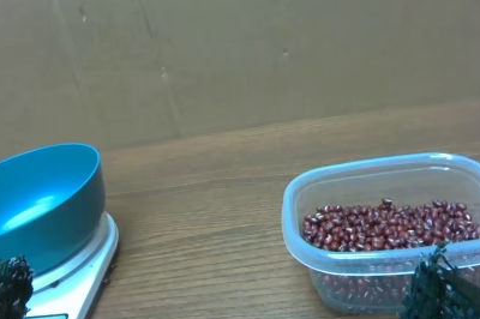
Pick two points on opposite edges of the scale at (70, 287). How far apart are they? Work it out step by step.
Actual span ≈ 5.3 cm
Edge pixels: (43, 273), (95, 300)
Apparent span = √((95 − 43)² + (300 − 273)²) = 59 px
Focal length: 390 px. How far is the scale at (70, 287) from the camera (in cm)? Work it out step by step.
Depth = focal length × actual span ÷ apparent span = 390 × 5.3 ÷ 59 = 35.0 cm
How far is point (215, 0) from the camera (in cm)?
55.4
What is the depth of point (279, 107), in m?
0.62
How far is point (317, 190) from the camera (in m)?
0.34
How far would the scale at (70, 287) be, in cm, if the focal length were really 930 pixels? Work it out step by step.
Depth = focal length × actual span ÷ apparent span = 930 × 5.3 ÷ 59 = 83.5 cm
